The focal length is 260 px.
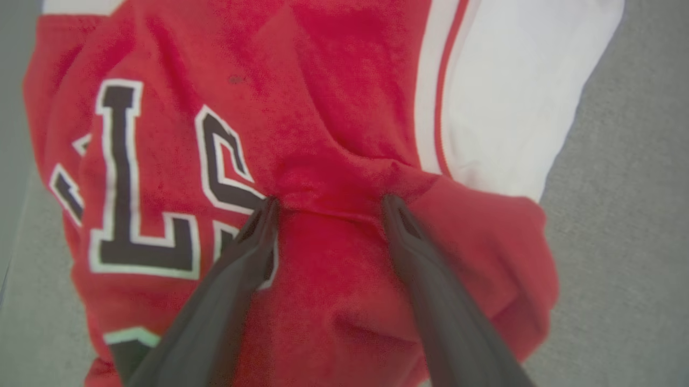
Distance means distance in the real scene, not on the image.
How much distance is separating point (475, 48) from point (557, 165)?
65 mm

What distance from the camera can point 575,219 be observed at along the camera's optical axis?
0.390 ft

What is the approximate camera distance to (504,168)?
0.114m

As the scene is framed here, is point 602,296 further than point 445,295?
Yes

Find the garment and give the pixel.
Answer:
(344, 108)

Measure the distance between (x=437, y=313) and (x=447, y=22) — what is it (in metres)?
0.112

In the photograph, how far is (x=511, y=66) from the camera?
0.112 m

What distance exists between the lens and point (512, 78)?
0.112 m

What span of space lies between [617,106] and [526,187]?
61mm

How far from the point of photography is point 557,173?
0.117 metres

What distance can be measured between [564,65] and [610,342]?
14.2 centimetres

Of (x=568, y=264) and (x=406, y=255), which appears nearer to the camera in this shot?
(x=406, y=255)

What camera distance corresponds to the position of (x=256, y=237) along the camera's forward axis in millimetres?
81

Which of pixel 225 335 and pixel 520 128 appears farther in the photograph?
pixel 520 128

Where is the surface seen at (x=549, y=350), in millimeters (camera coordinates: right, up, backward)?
(104, -83, -125)

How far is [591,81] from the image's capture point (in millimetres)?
115

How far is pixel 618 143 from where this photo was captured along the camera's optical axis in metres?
0.118

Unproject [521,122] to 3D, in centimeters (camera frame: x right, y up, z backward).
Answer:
(7.9, 2.7, -11.4)
